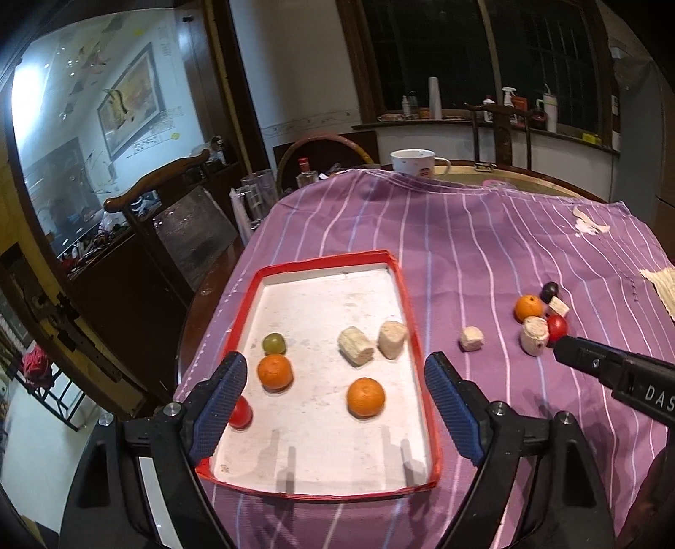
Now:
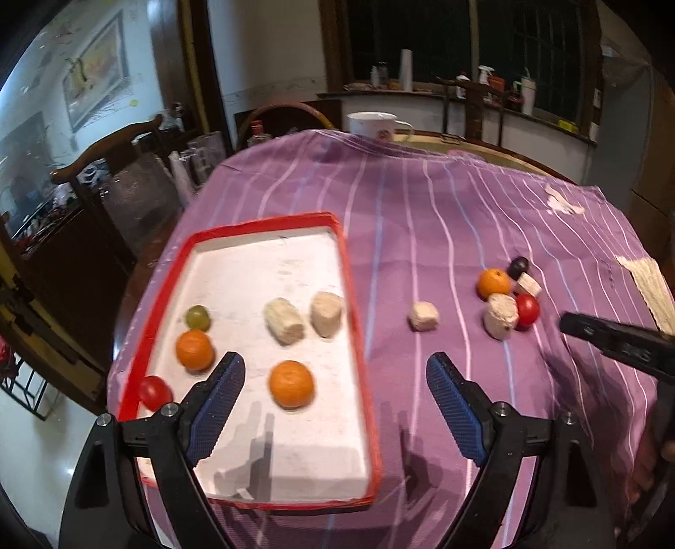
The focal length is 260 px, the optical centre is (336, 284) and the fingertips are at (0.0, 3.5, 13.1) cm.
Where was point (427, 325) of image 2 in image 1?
[474, 346]
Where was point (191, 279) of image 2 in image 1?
[260, 310]
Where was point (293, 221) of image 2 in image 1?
[353, 258]
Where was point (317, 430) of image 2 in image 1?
[387, 434]
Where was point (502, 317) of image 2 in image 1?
[535, 336]
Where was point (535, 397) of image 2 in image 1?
[564, 405]
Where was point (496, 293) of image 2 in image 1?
[530, 316]
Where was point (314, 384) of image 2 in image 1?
[385, 397]
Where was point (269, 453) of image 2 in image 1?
[345, 455]
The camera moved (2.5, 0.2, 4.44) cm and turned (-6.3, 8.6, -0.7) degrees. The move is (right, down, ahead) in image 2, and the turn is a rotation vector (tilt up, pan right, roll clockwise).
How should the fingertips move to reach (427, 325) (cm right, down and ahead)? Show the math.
Same point in image 1: (474, 346)
Lens distortion: too large to triangulate
Depth by eye: about 21.0 cm
Right of the camera: about 7.8 cm
Down from the camera: about 3.6 cm
From the fingertips = (right, down, depth) - fingertips = (7.8, 3.6, 21.0) - (0.0, 3.5, 13.1) = (7.8, 0.1, 7.9) cm
If I closed now, would that point be between the fingertips? no
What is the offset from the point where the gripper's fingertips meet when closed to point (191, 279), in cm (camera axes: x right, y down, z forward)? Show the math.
Same point in image 1: (260, 310)
Lens distortion: too large to triangulate
Depth by eye: about 28.9 cm
Right of the camera: about -18.1 cm
Down from the camera: about -0.5 cm
From the fingertips = (right, down, depth) - fingertips = (-18.1, -0.5, 28.9) - (0.0, 3.5, 13.1) = (-18.1, -4.0, 15.8) cm
If I closed now, would that point be between the fingertips? no
